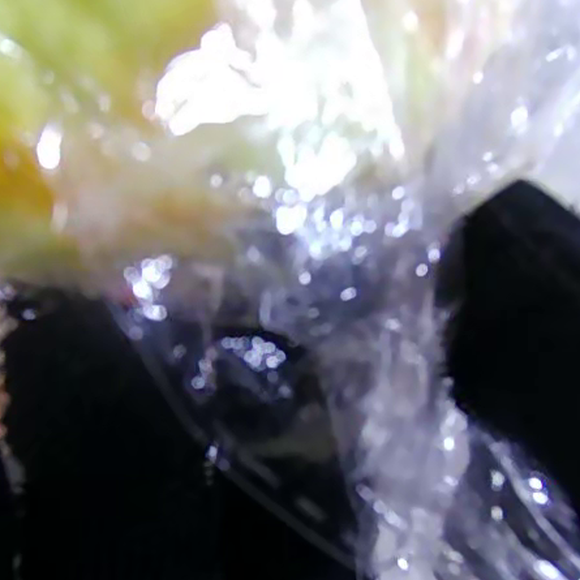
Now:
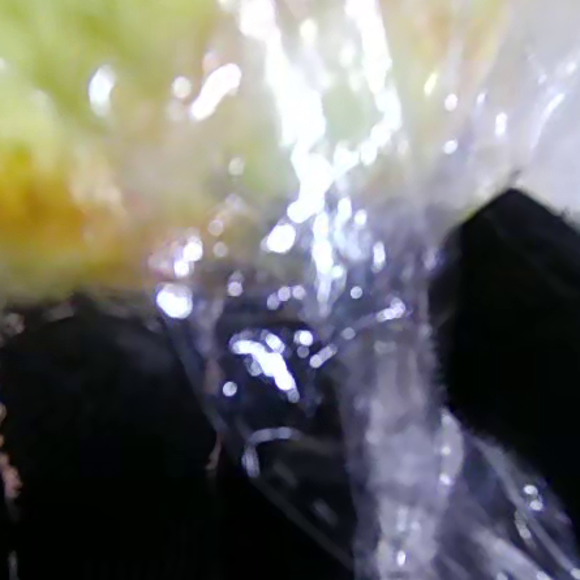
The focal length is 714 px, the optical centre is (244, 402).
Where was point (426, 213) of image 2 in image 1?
moved
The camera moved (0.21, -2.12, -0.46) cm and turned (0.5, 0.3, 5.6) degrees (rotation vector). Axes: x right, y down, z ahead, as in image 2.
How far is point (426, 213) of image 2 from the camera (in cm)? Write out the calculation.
In image 1: it moved, so can't triangulate
Depth by eye ≈ 9.5 cm
